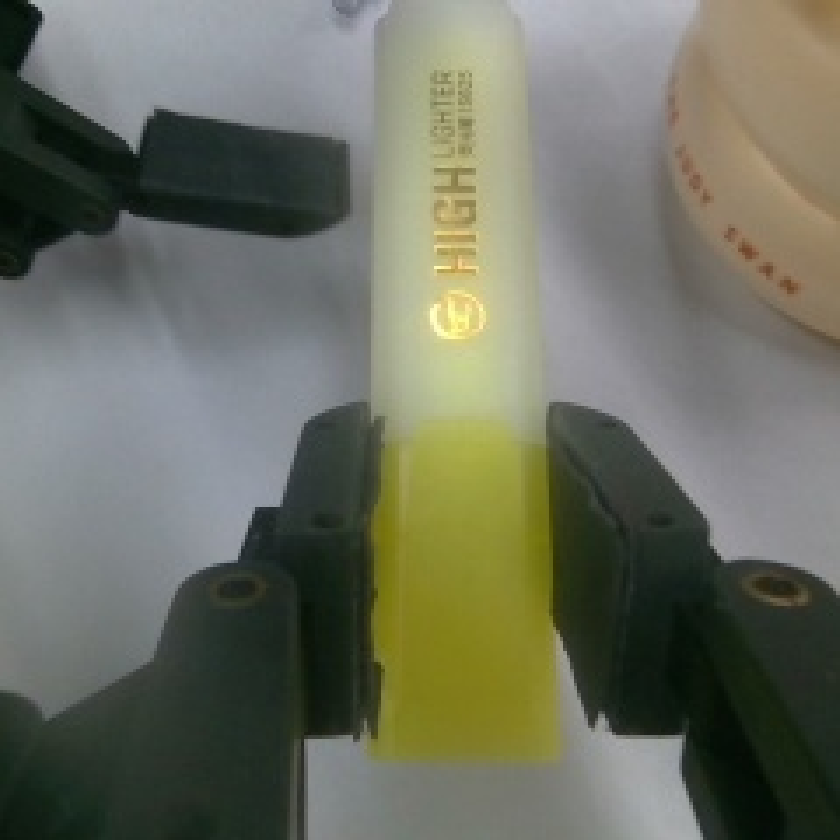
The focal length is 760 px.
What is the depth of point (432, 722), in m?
0.076
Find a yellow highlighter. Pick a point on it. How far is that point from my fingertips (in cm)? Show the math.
Where the fingertips would meet: pixel (450, 463), depth ≈ 11.2 cm
Yellow highlighter: pixel (460, 621), depth ≈ 7.8 cm
Forward = object depth - fingertip depth = 7.8 - 11.2 = -3.4 cm
Right of the fingertips ≈ -0.2 cm
Down from the fingertips ≈ 1.4 cm
Total distance = sqrt(forward^2 + right^2 + down^2) = sqrt((-3.4)^2 + (-0.2)^2 + 1.4^2) = 3.7 cm
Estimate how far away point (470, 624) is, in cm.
7.8
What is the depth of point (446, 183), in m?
0.093
